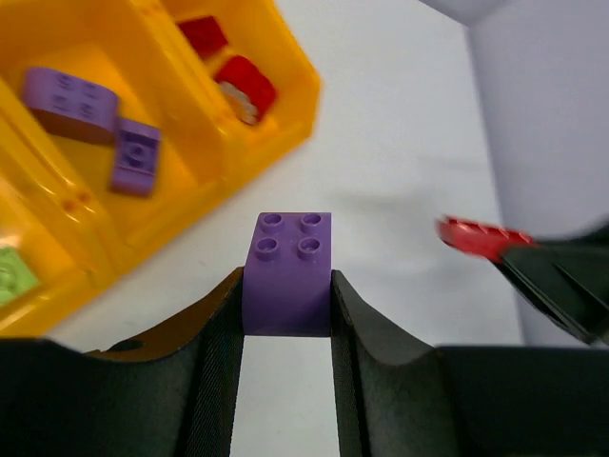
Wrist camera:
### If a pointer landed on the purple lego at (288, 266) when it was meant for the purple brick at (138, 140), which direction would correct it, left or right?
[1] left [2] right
1

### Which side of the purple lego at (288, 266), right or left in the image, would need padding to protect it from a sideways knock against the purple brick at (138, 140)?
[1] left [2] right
1

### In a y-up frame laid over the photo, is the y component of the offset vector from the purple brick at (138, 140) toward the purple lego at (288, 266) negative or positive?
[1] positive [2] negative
2

